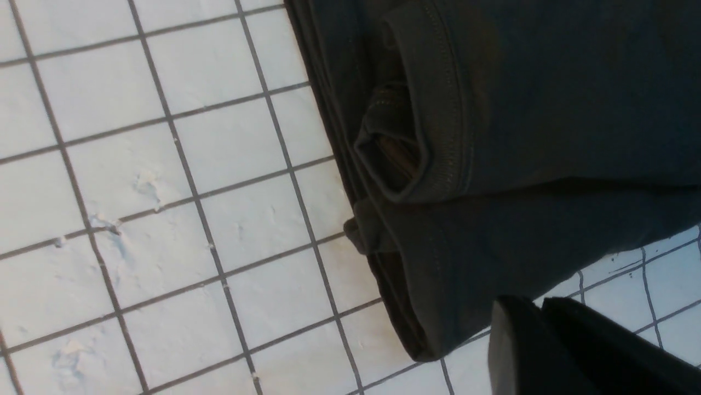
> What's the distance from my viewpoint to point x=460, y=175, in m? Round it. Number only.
0.21
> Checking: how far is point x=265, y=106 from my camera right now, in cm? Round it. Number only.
25
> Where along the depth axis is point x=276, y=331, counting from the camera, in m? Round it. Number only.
0.25
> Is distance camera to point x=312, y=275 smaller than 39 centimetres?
Yes.
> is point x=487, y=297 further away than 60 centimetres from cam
No.
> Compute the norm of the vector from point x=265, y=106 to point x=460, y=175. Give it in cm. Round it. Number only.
10
